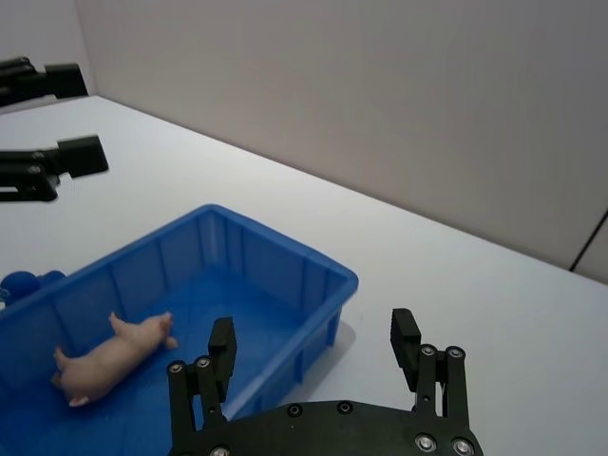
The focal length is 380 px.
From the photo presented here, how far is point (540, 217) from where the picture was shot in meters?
0.44

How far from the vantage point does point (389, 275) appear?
16.38 inches

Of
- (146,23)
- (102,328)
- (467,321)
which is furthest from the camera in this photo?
(146,23)

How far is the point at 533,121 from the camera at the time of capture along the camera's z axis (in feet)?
1.32

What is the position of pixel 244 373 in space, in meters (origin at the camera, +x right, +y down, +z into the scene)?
(-0.047, 0.119, 0.305)

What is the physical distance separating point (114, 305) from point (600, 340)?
17.83 inches

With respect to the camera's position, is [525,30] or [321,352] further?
[525,30]

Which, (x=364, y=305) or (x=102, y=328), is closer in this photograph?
(x=102, y=328)

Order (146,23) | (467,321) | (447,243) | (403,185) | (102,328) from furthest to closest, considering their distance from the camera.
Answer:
(146,23)
(403,185)
(447,243)
(467,321)
(102,328)

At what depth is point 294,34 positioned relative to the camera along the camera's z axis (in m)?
0.52

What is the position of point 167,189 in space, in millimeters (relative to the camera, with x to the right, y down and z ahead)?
(-194, -56, 539)

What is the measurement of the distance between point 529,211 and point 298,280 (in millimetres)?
301

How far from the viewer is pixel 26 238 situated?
431mm

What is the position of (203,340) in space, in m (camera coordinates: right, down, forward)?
(-0.086, 0.098, 0.328)

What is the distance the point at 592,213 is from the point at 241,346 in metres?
0.40

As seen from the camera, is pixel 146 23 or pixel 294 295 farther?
pixel 146 23

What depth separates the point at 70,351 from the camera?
297 millimetres

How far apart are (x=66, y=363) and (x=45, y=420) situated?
41mm

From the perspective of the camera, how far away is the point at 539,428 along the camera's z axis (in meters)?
0.28

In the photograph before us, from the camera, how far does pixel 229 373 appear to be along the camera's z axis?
15.3 centimetres

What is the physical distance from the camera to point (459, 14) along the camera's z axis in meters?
0.40

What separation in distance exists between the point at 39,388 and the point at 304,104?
460 millimetres

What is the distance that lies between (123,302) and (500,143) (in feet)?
1.42
